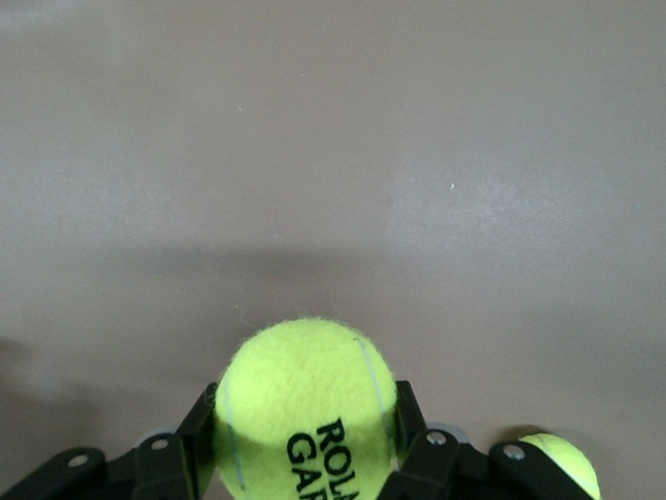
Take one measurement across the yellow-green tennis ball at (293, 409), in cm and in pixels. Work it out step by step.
Physical size: about 5.7 cm
Edge pixels: (214, 409), (393, 409)
Size in pixels = 393 - 214 = 179 px
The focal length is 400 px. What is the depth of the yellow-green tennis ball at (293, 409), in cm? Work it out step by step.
Distance = focal length * physical size / size in pixels = 400 * 5.7 / 179 = 12.7 cm
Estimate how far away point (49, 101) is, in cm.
39.2
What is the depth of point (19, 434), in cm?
40.7
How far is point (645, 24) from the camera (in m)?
0.325
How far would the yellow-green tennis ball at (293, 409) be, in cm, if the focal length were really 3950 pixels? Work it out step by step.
Distance = focal length * physical size / size in pixels = 3950 * 5.7 / 179 = 125.8 cm
